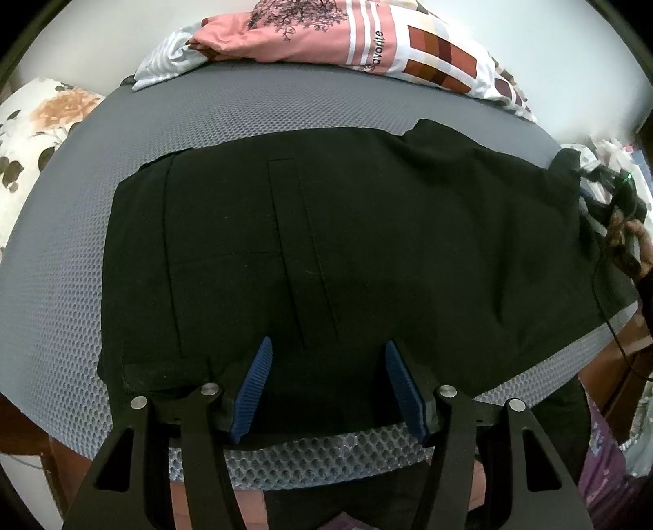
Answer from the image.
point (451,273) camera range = 14cm
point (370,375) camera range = 11cm
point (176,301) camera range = 11cm
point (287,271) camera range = 13cm
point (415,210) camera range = 15cm
